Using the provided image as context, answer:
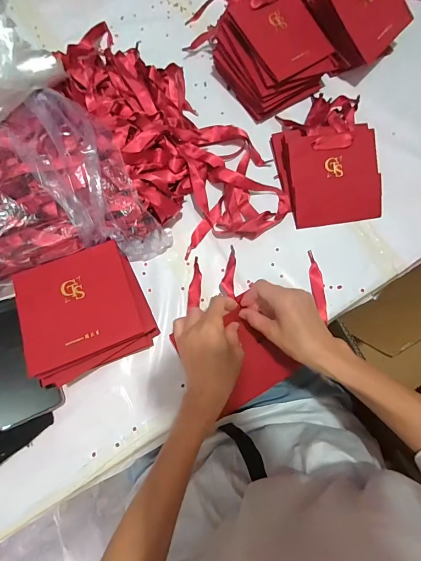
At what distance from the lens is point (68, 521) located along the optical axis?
3.711ft

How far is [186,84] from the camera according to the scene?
0.571 m

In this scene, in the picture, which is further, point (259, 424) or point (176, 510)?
point (259, 424)

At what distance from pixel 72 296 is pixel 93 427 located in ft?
0.601

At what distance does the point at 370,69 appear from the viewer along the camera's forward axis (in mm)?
586

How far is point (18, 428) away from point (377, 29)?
81.6 cm

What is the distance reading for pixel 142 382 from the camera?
0.455 meters

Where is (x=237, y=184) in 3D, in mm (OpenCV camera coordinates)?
(42, -151, 499)

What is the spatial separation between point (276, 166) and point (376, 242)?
0.203 metres

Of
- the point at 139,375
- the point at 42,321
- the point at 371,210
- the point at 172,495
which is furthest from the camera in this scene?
the point at 371,210

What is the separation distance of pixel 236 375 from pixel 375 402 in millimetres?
157

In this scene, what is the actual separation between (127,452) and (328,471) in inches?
10.19

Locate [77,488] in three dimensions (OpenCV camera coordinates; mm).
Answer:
(-172, 269, 426)

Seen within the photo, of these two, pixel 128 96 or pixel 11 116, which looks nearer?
pixel 11 116

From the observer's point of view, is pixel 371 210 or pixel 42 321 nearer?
pixel 42 321

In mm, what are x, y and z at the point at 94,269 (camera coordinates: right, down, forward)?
(-153, -15, 425)

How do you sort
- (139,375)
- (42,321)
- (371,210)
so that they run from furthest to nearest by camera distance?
(371,210)
(139,375)
(42,321)

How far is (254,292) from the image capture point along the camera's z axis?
1.364 feet

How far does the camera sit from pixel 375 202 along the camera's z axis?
1.647 ft

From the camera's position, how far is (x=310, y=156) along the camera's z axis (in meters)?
0.488

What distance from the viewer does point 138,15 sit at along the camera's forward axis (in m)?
0.608

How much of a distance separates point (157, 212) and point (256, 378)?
0.291 meters

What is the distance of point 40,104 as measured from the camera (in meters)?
0.467
